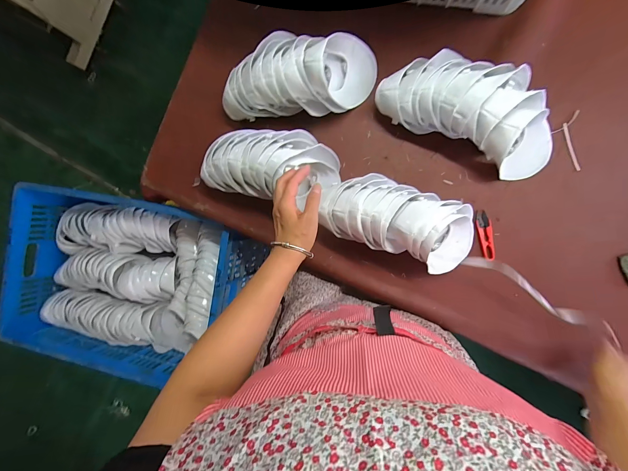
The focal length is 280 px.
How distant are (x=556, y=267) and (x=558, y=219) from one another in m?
0.106

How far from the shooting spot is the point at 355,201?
51.0 centimetres

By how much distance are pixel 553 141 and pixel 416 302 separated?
410 millimetres

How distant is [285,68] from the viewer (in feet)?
1.745

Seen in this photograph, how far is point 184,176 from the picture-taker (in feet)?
2.223

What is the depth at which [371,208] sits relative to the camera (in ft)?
1.660

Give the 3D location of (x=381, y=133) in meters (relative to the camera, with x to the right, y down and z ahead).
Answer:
(0.146, -0.222, 0.611)

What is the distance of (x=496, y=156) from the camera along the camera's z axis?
51.8cm

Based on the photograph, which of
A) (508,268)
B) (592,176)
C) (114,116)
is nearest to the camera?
(508,268)

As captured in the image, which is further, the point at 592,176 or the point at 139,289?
the point at 139,289

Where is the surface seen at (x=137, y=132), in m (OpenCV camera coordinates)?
(-0.939, -0.547, 1.504)

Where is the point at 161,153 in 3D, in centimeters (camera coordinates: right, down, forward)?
(-36.9, -19.7, 68.1)

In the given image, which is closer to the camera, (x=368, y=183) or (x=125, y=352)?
(x=368, y=183)

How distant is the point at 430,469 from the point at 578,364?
0.592 meters

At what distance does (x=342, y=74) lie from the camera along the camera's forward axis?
59.0cm

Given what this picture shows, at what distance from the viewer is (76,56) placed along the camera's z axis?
1.374 metres

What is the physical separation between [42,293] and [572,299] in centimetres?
146.0

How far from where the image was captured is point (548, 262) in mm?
613

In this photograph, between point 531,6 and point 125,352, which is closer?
point 531,6

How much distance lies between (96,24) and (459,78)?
1750 mm

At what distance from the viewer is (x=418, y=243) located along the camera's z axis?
0.493 metres

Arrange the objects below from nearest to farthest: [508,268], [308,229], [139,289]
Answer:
[308,229] → [508,268] → [139,289]

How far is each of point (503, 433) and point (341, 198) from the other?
0.414 meters
